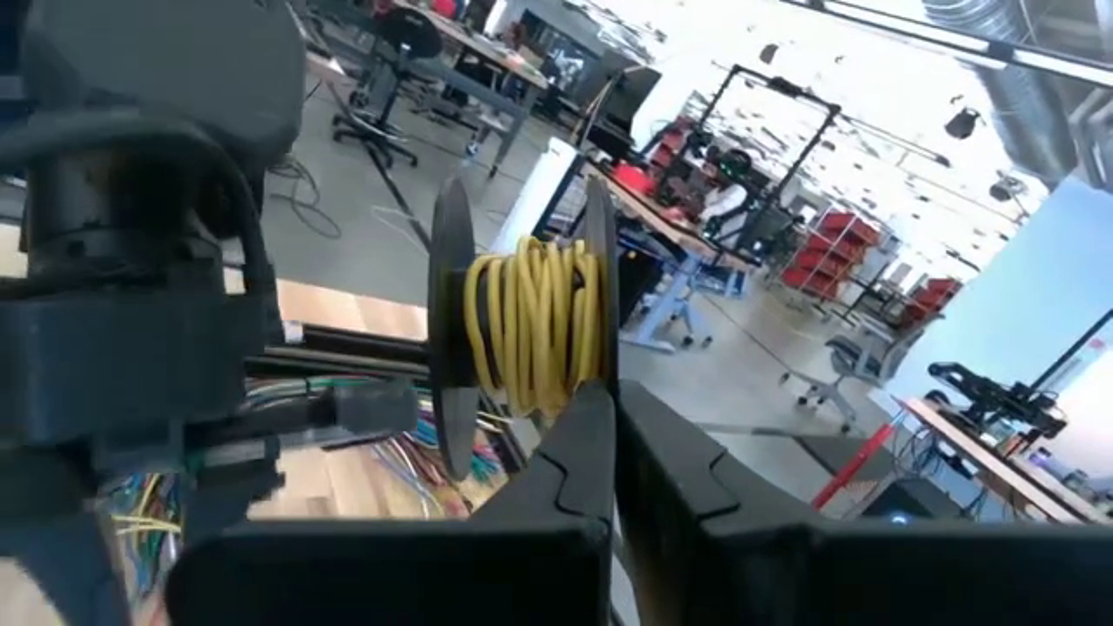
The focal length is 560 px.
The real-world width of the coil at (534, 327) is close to 30 millimetres.
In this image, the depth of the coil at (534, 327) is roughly 117 millimetres.
